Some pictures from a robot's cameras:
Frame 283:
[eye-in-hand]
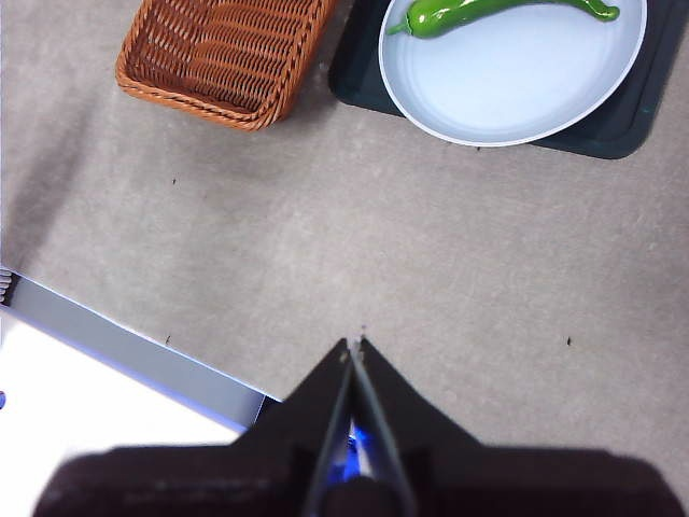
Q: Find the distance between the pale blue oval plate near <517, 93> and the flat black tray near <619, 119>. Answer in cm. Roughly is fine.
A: 8
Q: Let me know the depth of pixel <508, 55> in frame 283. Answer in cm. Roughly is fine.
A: 40
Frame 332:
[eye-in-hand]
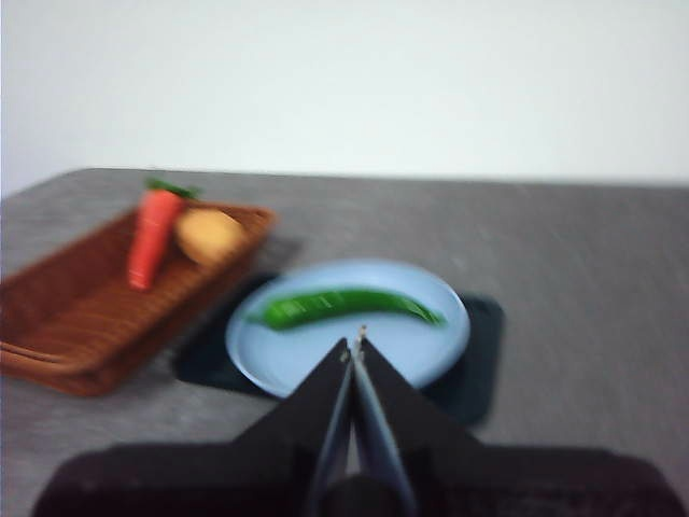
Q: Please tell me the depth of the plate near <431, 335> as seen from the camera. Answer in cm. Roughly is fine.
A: 42
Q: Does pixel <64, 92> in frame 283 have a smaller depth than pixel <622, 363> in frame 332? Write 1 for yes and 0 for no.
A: 0
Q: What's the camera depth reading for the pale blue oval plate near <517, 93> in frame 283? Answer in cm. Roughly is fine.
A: 39
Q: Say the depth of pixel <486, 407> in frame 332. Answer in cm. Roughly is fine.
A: 35
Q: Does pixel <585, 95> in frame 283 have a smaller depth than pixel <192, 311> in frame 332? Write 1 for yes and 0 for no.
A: 1
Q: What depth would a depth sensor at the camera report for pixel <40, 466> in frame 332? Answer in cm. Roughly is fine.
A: 34
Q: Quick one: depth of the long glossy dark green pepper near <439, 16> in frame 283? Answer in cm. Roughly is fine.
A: 40
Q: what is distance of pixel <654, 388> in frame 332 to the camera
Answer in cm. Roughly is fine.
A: 35
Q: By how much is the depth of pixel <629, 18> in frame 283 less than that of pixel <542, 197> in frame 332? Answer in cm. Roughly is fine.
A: 30
